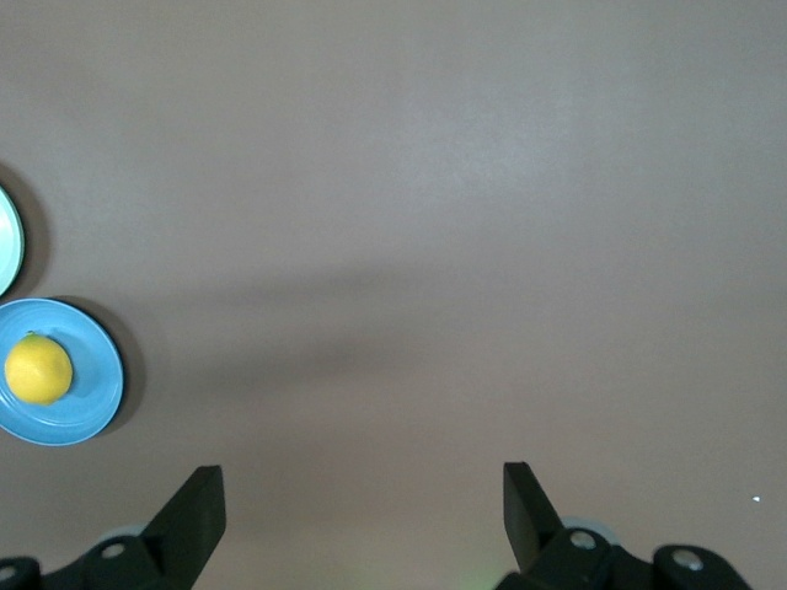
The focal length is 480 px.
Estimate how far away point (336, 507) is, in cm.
64.6
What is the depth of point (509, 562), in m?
0.650
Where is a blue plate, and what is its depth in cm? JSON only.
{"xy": [80, 414], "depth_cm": 63.1}
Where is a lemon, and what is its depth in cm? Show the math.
Position in the image: (39, 371)
Opposite edges: (20, 399), (56, 343)
Apparent size = √((56 - 20)² + (399 - 343)²) = 67 px
Actual size ≈ 7.8 cm
Depth = focal length × actual size / apparent size = 480 × 7.8 / 67 = 55.9 cm
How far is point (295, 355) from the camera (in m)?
0.611
